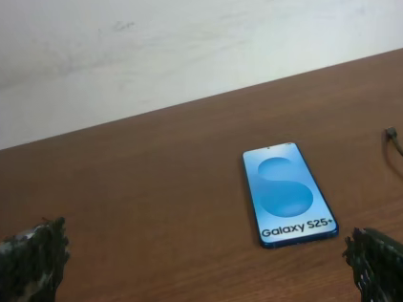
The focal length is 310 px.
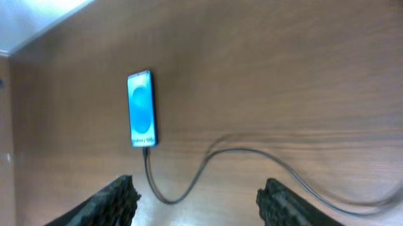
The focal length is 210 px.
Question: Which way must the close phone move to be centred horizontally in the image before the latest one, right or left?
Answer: Left

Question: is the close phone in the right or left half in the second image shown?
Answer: Left

